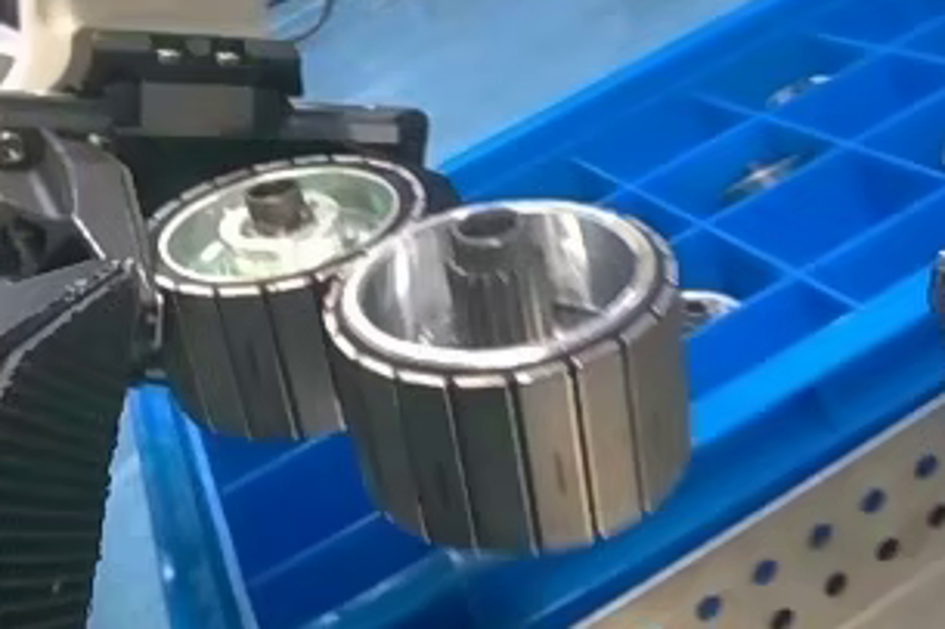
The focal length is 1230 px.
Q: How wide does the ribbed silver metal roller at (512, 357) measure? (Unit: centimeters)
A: 3.7 centimeters
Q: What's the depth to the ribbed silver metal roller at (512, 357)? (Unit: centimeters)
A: 12.4 centimeters
